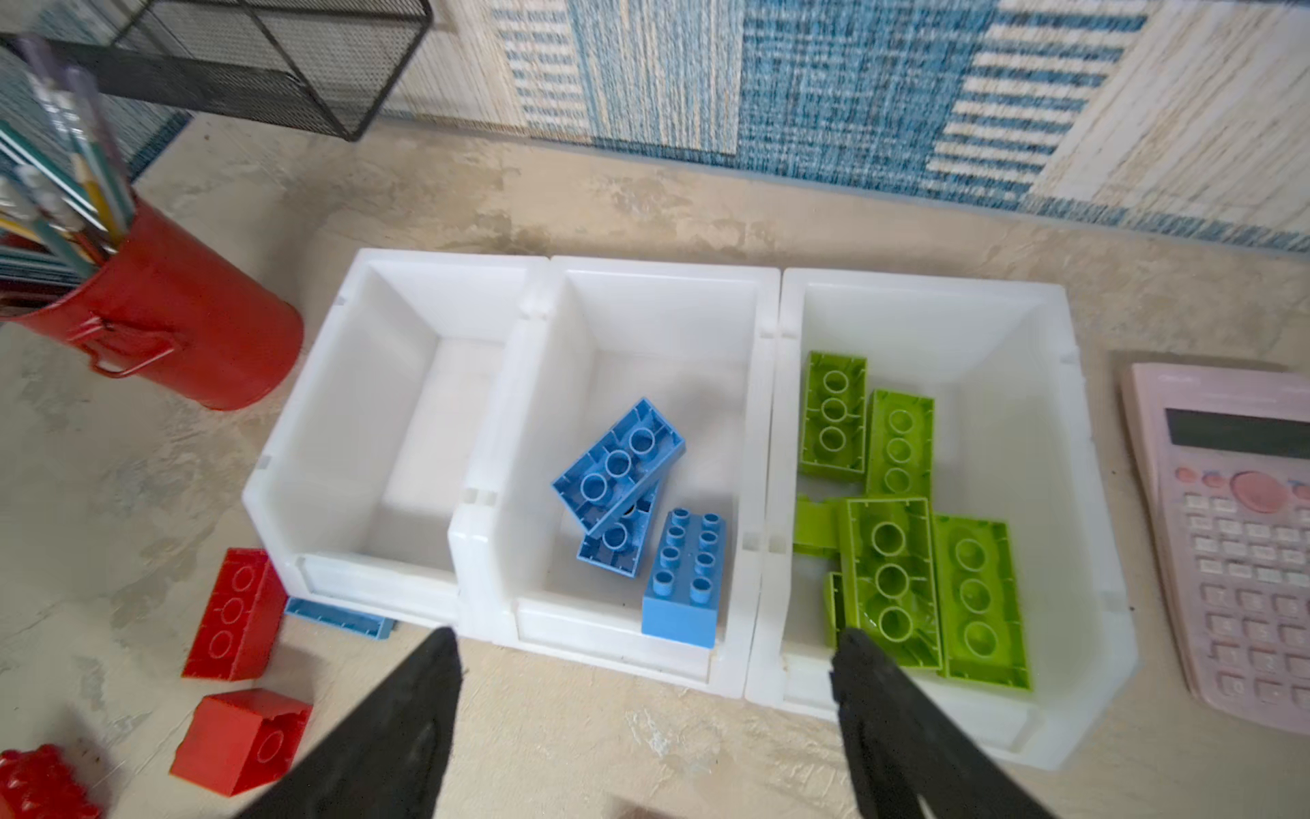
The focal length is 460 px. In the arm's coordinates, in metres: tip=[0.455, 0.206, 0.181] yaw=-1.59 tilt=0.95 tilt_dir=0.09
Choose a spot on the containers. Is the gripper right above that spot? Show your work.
Containers: at (769, 454)
Going straight down, the gripper lands at: (683, 661)
Gap right in the picture ≈ 0.042 m
Gap up in the picture ≈ 0.071 m
Picture right, in the arm's axes = (cos(yaw), sin(yaw)) = (cos(-1.59), sin(-1.59)) = (-0.019, -1.000)
Picture up, in the arm's axes = (-sin(yaw), cos(yaw)) = (1.000, -0.019)
Move = gap right * picture right + gap up * picture up = 0.042 * (-0.019, -1.000) + 0.071 * (1.000, -0.019) = (0.070, -0.043) m
Goal = tip + move = (0.455, 0.206) + (0.070, -0.043) = (0.525, 0.163) m
Distance to move = sqrt(0.070^2 + (-0.043)^2) = 0.082 m
Lined up (within 0.02 m)? 0.082 >= 0.02, so no
